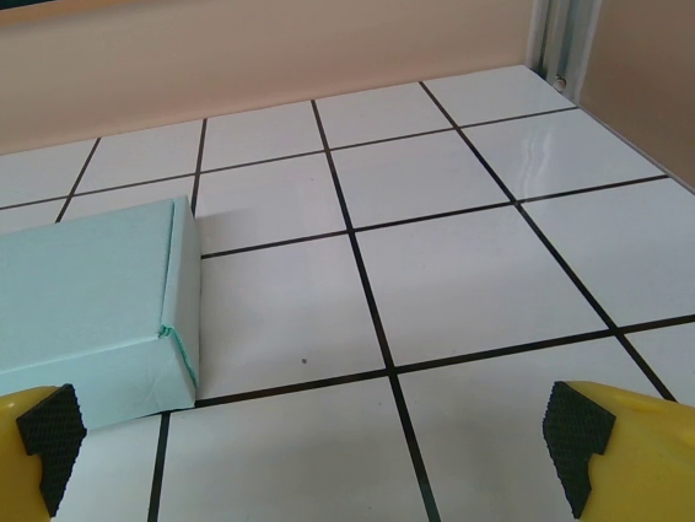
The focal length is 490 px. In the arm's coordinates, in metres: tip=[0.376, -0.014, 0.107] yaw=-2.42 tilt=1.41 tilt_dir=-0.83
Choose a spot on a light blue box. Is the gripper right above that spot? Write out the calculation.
Light blue box: pixel (44, 312)
Going straight down, the gripper lands: below the image
Offset right in the image ≈ -0.122 m
Offset up in the image ≈ 0.094 m
Image right, in the arm's axes = (cos(yaw), sin(yaw)) = (cos(-2.42), sin(-2.42)) = (-0.751, -0.661)
Image up, in the arm's axes = (-sin(yaw), cos(yaw)) = (0.661, -0.751)
Move = offset right × image right + offset up × image up = -0.122 × (-0.751, -0.661) + 0.094 × (0.661, -0.751) = (0.154, 0.010) m
New position = tip + move = (0.376, -0.014) + (0.154, 0.010) = (0.530, -0.004) m
Distance to move = √(0.154² + 0.010²) = 0.154 m
Lined up (within 0.02 m)? 0.154 ≥ 0.02, so no
